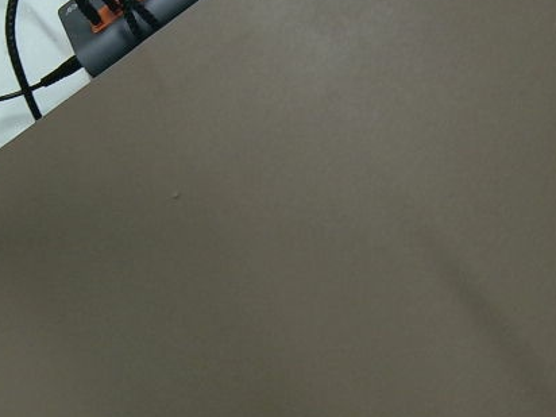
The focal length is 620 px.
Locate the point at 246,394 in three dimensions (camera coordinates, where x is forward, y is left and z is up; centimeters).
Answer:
(27.9, 1.4, -8.3)

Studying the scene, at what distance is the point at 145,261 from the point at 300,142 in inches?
3.69

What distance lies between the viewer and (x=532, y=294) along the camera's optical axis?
0.867 ft

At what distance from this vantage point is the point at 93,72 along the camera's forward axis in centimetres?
38.2

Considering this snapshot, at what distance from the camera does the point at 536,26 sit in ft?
0.929

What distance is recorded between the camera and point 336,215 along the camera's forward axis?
0.285 m

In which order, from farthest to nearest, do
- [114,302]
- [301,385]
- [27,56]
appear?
[27,56] > [114,302] > [301,385]

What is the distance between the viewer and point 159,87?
31.2 cm

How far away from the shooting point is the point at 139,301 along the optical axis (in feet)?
0.969

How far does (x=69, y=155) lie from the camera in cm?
31.5

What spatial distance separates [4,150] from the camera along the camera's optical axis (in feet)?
1.057

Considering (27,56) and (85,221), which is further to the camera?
(27,56)

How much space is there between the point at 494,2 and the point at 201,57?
140 millimetres

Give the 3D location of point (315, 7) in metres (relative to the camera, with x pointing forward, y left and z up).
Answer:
(0.304, -0.018, 0.098)

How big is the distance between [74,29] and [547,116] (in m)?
0.291

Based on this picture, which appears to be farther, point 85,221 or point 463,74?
point 85,221

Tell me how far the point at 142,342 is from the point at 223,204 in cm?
7.5

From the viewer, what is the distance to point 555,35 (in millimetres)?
281

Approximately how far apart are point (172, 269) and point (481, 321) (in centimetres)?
13.9

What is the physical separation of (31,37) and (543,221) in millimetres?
360

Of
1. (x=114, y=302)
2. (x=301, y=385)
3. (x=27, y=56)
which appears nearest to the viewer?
(x=301, y=385)

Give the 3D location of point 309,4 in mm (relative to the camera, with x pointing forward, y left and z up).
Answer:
(305, -15, 100)

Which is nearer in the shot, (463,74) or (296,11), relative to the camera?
(463,74)
